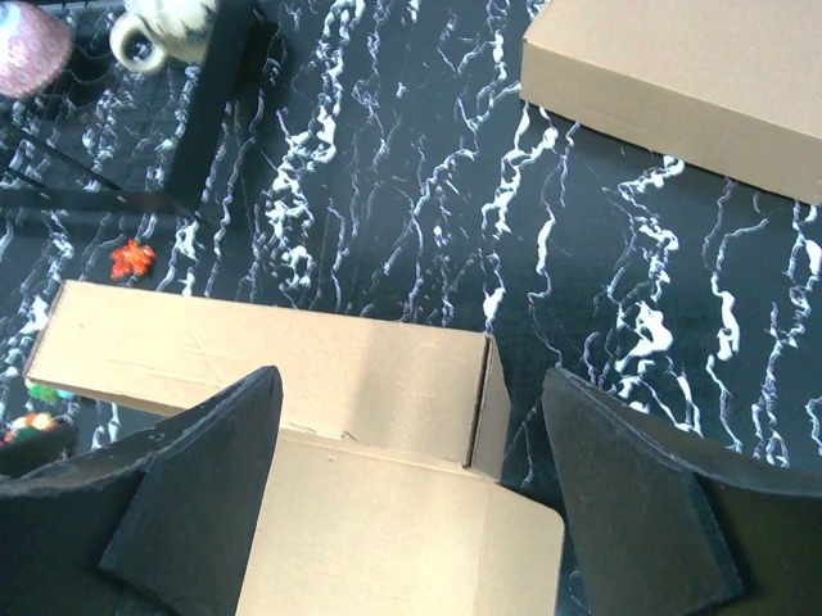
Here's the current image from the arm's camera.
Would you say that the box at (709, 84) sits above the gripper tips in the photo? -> Yes
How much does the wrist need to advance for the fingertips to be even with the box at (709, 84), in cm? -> Roughly 27.9 cm
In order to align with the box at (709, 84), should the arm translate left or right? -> Right
